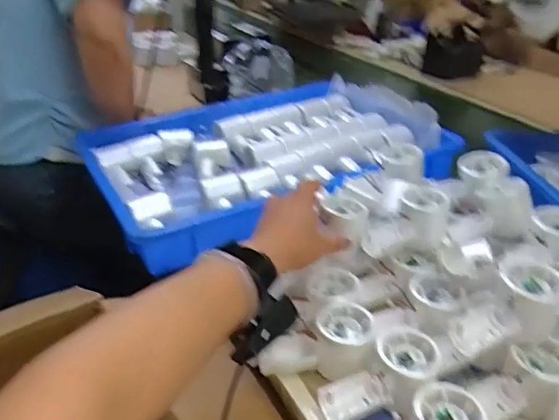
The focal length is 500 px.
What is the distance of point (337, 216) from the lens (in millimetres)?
575

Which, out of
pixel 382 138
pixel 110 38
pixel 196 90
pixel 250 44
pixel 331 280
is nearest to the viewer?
pixel 331 280

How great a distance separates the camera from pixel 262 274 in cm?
43.5

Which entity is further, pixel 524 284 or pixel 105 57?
pixel 105 57

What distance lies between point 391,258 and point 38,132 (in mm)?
679

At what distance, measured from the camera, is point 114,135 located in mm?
888

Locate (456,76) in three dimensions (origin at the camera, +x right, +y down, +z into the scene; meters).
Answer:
(0.518, -0.391, 1.451)

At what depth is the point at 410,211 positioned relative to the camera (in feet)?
1.893

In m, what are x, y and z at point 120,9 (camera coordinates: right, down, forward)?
(-0.261, -0.328, 0.813)

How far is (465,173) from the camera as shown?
0.664m

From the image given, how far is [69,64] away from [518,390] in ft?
2.791

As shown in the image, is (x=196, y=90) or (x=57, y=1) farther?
(x=196, y=90)

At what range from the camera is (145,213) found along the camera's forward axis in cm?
68.0

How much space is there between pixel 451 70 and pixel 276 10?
2.575ft

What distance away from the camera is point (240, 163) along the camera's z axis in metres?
0.908

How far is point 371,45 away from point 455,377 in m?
1.419

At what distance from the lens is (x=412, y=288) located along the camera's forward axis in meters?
0.535

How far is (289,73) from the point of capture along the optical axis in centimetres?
113.8

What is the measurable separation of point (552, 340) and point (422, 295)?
12.8 cm

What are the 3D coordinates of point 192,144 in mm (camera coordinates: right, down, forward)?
(-148, -112, 847)

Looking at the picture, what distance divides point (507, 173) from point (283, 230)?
0.328m

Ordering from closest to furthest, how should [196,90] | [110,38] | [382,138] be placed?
[110,38] < [382,138] < [196,90]

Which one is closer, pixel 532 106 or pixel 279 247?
pixel 279 247
